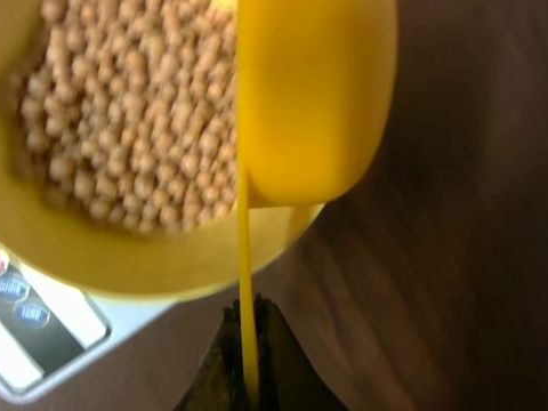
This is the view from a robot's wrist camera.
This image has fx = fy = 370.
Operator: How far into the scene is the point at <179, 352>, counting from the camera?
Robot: 19.1 centimeters
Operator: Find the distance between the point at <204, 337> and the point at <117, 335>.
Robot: 4.8 centimeters
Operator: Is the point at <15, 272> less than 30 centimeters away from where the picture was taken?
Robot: yes
